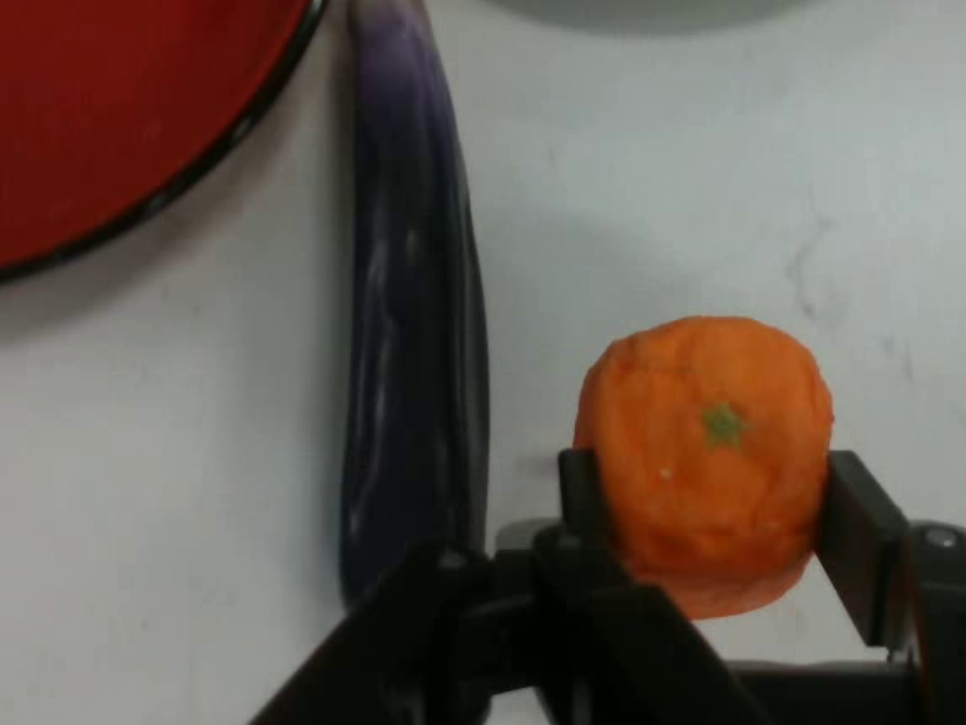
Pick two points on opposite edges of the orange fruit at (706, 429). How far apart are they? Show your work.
Actual span ~ 5.1 cm
Endpoints: (662, 325), (778, 597)
Apparent span = sqrt((778 - 662)**2 + (597 - 325)**2) = 296 px
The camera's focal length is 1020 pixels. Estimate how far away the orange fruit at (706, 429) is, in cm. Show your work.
Distance = focal length * actual span / apparent span = 1020 * 5.1 / 296 = 17.6 cm
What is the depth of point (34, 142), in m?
0.320
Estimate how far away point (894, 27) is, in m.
0.318
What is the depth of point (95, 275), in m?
0.312
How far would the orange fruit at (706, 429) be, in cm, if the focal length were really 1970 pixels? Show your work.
Distance = focal length * actual span / apparent span = 1970 * 5.1 / 296 = 33.9 cm
